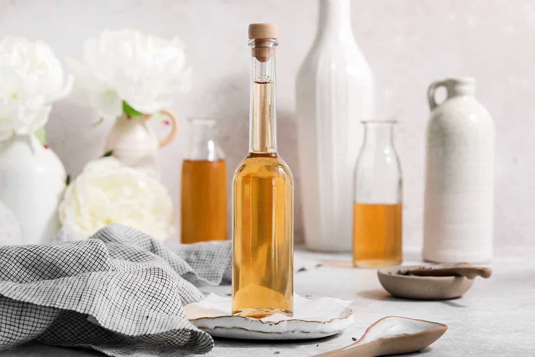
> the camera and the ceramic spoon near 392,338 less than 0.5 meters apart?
no
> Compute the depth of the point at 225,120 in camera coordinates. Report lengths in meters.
1.253 meters
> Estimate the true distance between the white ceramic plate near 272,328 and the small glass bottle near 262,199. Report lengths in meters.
0.098 meters
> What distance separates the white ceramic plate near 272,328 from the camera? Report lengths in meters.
0.676 meters
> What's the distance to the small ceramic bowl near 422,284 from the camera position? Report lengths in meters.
0.826 meters
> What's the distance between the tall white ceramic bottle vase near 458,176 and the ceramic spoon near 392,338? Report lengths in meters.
0.436 meters
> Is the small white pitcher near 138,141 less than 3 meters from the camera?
yes
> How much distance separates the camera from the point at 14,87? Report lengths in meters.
1.018 meters
